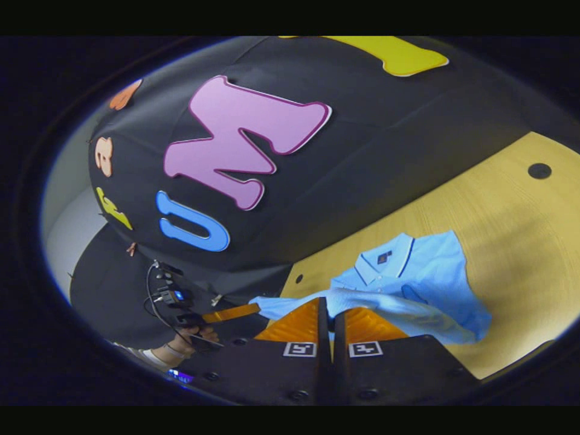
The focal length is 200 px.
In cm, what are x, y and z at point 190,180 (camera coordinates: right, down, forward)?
(-27.2, -11.0, 46.3)

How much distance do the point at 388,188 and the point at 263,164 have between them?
0.997 ft

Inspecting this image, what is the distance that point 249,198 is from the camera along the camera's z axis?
1.628 feet

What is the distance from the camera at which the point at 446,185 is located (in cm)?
35.0

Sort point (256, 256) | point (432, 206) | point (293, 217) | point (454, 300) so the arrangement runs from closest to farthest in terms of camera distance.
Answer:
point (454, 300)
point (432, 206)
point (293, 217)
point (256, 256)

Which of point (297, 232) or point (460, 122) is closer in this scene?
point (460, 122)

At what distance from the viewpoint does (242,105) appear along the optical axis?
0.30 metres

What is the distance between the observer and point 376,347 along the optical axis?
0.183 feet

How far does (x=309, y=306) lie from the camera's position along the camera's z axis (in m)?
0.12

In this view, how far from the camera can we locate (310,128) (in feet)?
1.07

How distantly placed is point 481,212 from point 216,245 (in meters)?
0.80

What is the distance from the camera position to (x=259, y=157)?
39.4cm

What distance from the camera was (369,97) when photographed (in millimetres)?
256

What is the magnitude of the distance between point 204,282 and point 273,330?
960 mm

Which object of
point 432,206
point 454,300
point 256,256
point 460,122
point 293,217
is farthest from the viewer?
point 256,256

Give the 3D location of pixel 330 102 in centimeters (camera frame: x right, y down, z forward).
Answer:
(6.0, -23.2, 27.9)

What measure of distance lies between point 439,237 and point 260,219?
1.530ft

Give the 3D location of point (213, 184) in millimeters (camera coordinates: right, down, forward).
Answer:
(-200, -95, 466)

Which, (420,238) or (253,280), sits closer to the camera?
(420,238)

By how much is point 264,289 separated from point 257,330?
0.27 metres

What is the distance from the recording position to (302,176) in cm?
42.8

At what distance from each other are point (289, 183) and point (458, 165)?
418mm

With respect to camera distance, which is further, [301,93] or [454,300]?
[301,93]
